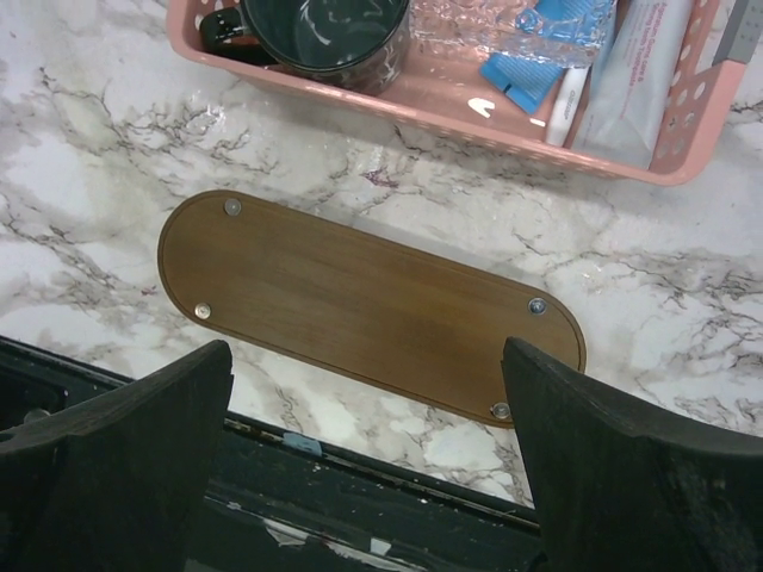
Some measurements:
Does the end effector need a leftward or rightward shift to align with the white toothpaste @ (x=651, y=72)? right
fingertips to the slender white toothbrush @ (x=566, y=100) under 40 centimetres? Yes.
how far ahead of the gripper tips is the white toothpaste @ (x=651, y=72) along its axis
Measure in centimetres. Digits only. 18.6
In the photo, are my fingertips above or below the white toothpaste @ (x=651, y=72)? Below.
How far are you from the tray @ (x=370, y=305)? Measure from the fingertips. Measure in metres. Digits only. 0.173
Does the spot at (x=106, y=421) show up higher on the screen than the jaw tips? No.
